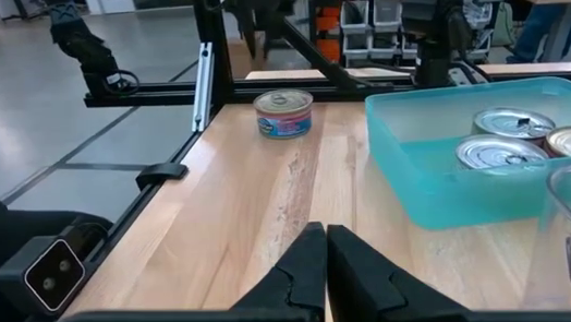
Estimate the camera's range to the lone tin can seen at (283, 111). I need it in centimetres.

It's 48.7cm away.

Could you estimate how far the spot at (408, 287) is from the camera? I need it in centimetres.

6.5cm.

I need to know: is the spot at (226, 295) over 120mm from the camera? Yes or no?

Yes

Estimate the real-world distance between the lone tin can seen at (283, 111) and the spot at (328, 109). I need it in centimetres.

Around 11.9cm, point to point.

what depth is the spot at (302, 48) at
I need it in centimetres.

Looks like 55.9cm.

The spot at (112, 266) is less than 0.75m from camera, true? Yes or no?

Yes

